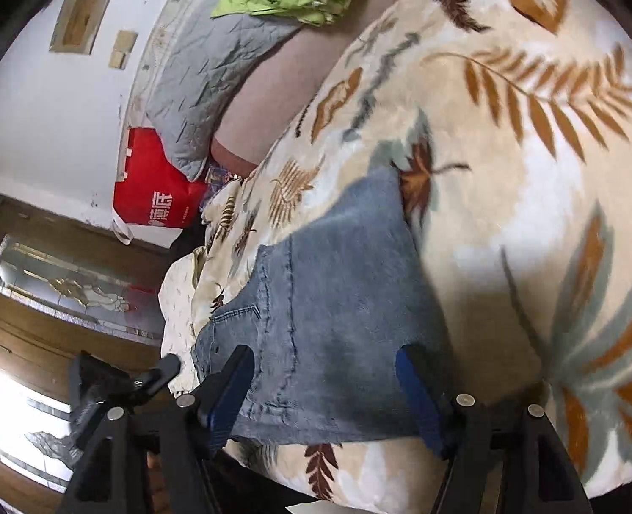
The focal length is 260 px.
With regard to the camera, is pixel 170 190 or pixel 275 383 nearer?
pixel 275 383

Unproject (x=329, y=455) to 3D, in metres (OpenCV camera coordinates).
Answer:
(0.010, 0.158, 0.165)

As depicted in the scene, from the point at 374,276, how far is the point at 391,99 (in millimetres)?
200

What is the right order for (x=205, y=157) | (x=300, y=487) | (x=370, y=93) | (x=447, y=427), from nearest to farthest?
(x=447, y=427), (x=300, y=487), (x=370, y=93), (x=205, y=157)

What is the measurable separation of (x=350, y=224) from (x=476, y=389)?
0.466 ft

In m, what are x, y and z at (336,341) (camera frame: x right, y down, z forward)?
(0.014, 0.059, 0.176)

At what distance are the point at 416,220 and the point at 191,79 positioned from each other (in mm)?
688

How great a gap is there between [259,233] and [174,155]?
513mm

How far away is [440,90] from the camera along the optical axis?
6.03 inches

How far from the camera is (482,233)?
124 millimetres

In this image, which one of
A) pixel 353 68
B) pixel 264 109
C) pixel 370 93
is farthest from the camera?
pixel 264 109

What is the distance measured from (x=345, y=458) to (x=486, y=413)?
5.57 inches

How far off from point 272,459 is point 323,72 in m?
0.703

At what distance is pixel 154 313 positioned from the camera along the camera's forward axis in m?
1.156

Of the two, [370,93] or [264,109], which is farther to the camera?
[264,109]

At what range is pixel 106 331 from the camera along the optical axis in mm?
939

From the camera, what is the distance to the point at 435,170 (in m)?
0.167

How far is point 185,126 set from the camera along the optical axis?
60.8 cm

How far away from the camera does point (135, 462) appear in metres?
0.047

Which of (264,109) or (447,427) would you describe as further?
(264,109)

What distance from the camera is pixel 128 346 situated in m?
0.986

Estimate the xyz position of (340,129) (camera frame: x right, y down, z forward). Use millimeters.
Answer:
(31, -169, 317)

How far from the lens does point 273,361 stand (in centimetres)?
23.2
